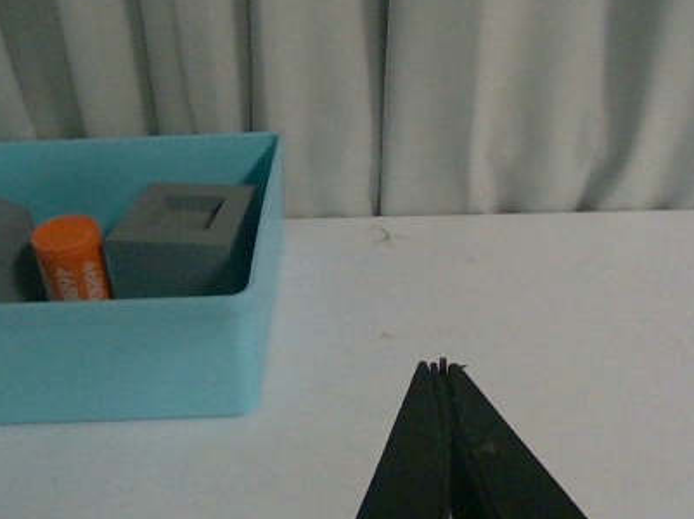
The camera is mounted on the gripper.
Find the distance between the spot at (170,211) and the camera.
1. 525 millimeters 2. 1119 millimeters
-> 1
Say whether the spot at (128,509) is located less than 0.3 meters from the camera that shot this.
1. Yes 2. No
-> 2
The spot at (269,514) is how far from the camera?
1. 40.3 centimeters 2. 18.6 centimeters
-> 1
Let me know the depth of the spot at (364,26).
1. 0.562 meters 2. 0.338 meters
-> 1
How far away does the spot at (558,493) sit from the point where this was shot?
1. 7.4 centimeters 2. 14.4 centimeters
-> 1
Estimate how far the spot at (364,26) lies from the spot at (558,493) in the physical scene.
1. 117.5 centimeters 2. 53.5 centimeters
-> 2
